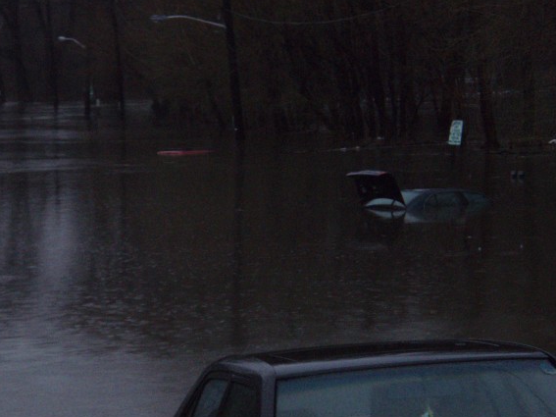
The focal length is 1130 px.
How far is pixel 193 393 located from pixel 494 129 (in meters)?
39.3

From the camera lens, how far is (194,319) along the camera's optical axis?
1294 centimetres

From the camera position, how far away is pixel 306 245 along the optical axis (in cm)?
1902

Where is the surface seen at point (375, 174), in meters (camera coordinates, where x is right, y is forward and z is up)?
(2.06, 24.00, 0.73)

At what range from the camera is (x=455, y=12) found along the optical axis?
31.2m

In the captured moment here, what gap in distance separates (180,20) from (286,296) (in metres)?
44.8

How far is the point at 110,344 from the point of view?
11.5 m

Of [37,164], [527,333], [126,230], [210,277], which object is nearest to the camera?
[527,333]

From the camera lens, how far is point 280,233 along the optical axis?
20717mm

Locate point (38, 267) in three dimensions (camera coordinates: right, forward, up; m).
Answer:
(-3.55, 16.77, -0.87)

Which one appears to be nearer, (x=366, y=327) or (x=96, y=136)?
(x=366, y=327)

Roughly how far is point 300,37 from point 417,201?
2523 centimetres

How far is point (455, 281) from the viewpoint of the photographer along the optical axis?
15.5m

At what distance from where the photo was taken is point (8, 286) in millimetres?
15086

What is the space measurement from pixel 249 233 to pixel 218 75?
36385mm

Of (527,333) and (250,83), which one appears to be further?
(250,83)

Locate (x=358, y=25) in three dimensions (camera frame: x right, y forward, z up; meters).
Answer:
(3.24, 45.70, 7.39)

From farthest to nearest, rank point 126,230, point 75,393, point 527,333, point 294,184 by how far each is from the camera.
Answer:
point 294,184 → point 126,230 → point 527,333 → point 75,393

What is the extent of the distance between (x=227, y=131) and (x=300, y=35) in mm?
16030

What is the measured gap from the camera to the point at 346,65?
48.0 metres

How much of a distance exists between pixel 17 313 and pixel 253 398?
32.7 feet

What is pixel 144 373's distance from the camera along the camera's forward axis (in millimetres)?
10217

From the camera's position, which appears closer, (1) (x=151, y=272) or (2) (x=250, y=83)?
(1) (x=151, y=272)
